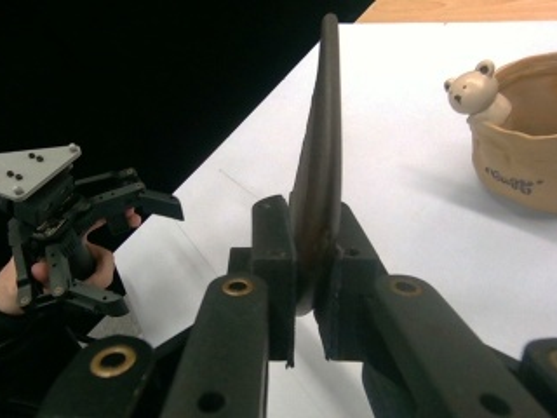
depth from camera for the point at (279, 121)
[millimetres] I'd say 522mm.
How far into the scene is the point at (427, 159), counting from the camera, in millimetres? Roughly 343mm.
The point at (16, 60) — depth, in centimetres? I'd say 89.5cm.
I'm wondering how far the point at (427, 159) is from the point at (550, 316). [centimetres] That's roughly 16.1cm.
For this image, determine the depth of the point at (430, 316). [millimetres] That's 63mm.
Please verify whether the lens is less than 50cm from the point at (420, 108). yes
